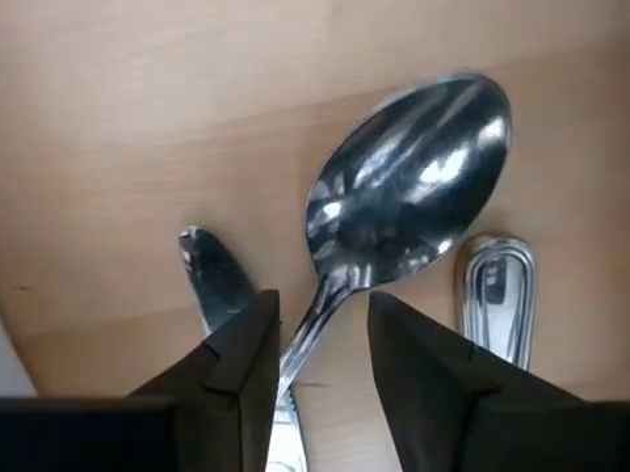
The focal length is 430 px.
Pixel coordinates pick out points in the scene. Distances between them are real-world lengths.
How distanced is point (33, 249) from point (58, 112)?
0.039 m

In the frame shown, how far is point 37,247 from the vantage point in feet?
0.370

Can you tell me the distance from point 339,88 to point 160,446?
0.092 meters

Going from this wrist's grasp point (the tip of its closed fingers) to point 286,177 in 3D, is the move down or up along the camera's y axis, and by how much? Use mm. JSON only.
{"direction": "up", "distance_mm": 34}

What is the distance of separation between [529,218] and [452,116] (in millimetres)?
37

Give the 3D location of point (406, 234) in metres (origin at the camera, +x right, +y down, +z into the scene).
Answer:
(0.023, -0.001, 0.111)

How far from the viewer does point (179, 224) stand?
113mm

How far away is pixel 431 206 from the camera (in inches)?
4.29

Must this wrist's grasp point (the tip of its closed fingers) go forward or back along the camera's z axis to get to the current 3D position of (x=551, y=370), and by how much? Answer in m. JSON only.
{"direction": "forward", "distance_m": 0.021}

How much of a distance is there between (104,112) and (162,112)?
1.5 centimetres

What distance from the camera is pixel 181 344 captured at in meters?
0.123

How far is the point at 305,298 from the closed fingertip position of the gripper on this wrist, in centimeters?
1.3

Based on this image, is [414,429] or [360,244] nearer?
[414,429]

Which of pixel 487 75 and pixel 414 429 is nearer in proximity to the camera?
pixel 414 429

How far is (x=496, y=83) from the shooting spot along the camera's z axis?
0.108 metres

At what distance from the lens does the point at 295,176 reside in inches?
4.40

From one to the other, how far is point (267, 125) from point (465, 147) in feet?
0.161

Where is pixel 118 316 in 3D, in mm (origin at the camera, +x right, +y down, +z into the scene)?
(-57, 23, 119)

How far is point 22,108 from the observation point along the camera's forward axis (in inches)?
4.08

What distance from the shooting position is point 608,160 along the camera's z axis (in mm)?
115

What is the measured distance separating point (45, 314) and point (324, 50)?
106 mm

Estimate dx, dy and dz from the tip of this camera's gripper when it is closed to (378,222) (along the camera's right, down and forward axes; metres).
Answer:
(0.013, -0.022, 0.000)

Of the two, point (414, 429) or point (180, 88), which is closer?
point (414, 429)

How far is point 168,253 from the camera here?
115 mm

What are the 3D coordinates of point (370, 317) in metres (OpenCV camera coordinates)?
(0.014, 0.021, 0.110)
